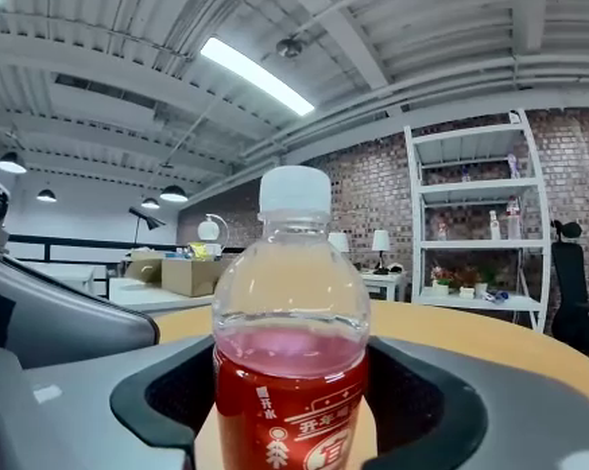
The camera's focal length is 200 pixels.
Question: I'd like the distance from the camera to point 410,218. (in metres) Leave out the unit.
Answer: 2.05

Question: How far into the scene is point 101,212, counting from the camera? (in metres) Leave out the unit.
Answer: 4.12

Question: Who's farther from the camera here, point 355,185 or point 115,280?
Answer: point 355,185

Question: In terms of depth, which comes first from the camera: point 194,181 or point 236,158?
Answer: point 236,158

